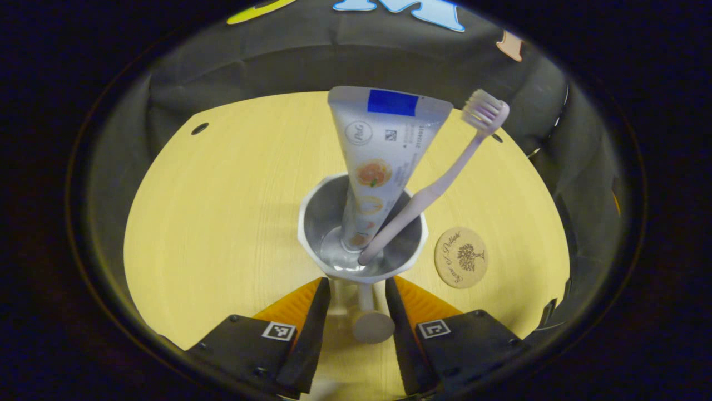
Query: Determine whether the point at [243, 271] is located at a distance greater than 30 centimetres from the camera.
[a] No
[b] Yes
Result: a
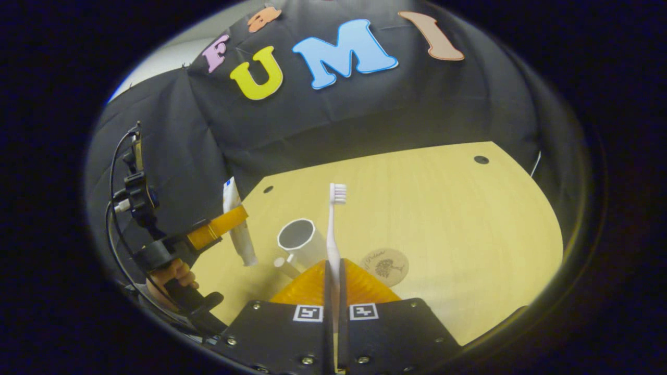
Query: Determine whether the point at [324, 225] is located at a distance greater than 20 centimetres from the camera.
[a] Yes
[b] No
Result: a
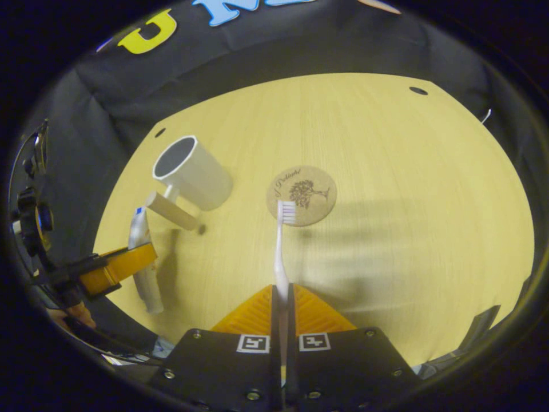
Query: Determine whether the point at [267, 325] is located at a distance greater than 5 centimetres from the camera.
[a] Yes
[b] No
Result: a
